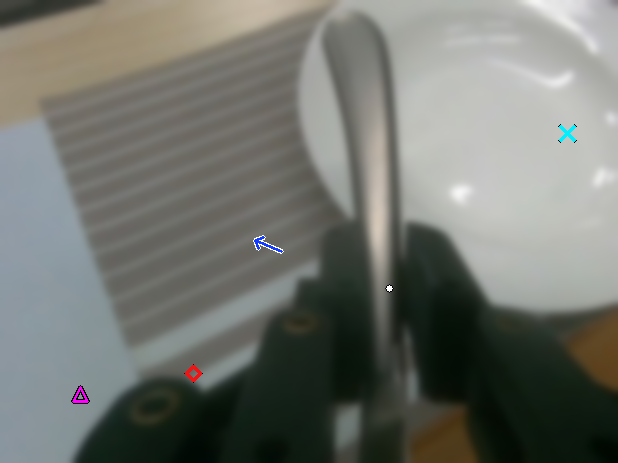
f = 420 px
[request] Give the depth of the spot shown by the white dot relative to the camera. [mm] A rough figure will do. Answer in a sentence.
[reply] The spot shown by the white dot sits about 93 mm away.
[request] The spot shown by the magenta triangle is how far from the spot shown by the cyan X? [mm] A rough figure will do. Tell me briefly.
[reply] About 274 mm, straight-line.
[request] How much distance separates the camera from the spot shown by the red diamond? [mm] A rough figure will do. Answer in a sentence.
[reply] Its depth is about 184 mm.
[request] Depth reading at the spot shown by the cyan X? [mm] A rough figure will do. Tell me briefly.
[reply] Maybe 226 mm.
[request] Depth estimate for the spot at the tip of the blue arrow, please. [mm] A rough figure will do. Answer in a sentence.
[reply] The depth is 209 mm.
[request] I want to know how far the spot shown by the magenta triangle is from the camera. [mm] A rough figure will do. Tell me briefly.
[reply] 180 mm from the camera.
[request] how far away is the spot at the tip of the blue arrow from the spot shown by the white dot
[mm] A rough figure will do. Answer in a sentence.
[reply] It's about 124 mm.
